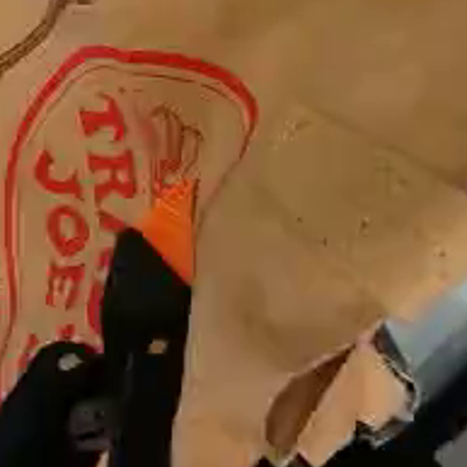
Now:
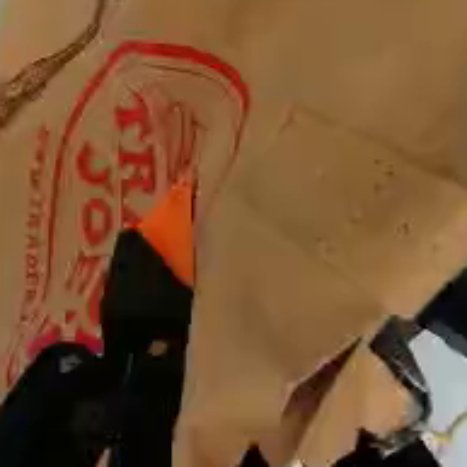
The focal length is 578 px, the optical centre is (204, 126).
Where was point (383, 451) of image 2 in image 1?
on the gripper
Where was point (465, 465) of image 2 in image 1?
out of view
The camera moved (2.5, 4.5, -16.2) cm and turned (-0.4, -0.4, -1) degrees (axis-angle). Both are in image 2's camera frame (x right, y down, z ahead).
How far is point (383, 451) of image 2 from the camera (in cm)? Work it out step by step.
In image 1: it moves with the camera, so can't triangulate
Depth ≈ 10.3 cm
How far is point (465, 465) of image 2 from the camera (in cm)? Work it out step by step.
In image 1: out of view, so can't triangulate
Depth ≈ 81.5 cm
